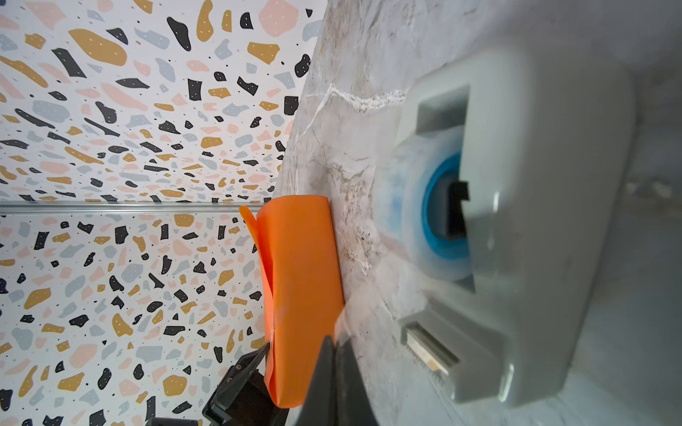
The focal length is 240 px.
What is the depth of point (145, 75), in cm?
44.2
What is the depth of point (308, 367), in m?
0.23
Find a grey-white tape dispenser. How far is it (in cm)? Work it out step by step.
Pixel: (535, 220)
Edge pixels: (446, 374), (534, 51)
Apparent span = √((534 - 446)² + (374 - 51)²) = 335 px
Actual span ≈ 9.4 cm
Depth = focal length × actual span / apparent span = 240 × 9.4 / 335 = 6.7 cm
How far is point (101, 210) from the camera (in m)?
0.80
